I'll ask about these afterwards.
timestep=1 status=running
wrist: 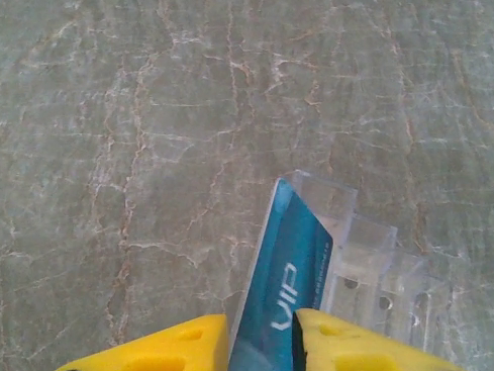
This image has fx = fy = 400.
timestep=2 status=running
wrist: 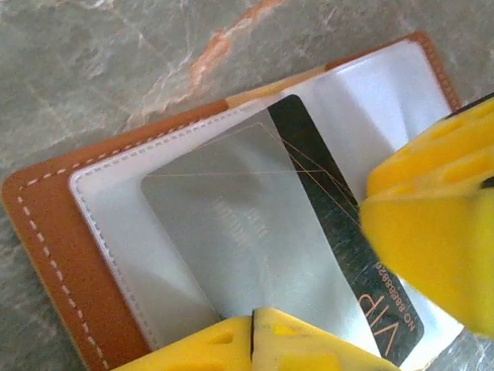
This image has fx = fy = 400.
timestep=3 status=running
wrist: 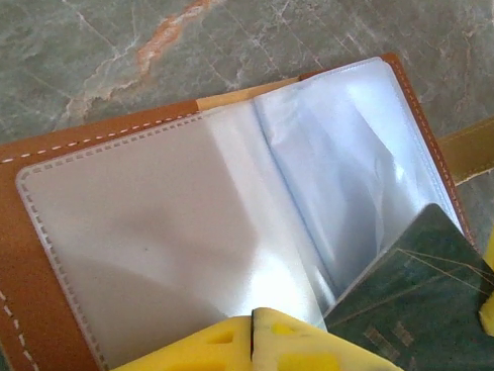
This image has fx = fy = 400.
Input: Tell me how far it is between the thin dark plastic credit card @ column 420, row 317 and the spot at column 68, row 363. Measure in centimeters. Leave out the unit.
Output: 9.2
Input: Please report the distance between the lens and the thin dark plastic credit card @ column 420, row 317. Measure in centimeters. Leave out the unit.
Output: 11.3
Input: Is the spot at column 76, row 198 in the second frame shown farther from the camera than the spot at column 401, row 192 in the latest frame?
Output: No.
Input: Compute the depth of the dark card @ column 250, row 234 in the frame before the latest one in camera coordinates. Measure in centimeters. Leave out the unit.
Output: 10.4
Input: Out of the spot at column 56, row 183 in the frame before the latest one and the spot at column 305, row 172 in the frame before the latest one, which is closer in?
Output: spot at column 56, row 183 in the frame before the latest one
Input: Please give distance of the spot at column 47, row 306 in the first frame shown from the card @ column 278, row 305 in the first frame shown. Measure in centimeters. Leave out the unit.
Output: 14.4
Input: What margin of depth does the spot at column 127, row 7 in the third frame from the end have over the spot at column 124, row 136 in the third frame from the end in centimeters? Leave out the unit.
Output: 3.9
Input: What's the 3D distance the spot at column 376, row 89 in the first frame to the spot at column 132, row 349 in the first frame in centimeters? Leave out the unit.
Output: 25.1
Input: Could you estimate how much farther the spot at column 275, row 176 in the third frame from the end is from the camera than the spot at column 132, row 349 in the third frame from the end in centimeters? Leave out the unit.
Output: 17.0
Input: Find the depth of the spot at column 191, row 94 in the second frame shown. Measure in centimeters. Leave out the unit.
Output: 11.2
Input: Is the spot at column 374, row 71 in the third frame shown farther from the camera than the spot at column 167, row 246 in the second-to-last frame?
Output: Yes.
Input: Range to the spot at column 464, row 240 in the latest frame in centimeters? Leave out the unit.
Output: 11.3
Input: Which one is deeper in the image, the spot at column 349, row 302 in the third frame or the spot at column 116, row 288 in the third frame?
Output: spot at column 349, row 302 in the third frame
